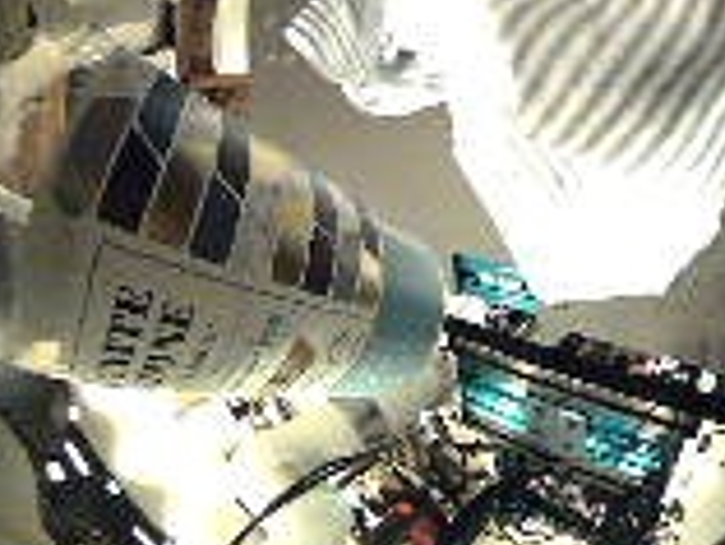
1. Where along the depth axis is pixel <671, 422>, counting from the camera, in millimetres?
~244 millimetres
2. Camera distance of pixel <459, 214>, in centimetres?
~29.9 centimetres
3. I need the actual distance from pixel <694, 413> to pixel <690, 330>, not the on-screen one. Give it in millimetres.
~166 millimetres
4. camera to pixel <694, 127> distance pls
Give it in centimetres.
~9.2 centimetres
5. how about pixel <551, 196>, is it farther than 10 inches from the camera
no
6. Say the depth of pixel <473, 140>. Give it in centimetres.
~23.4 centimetres
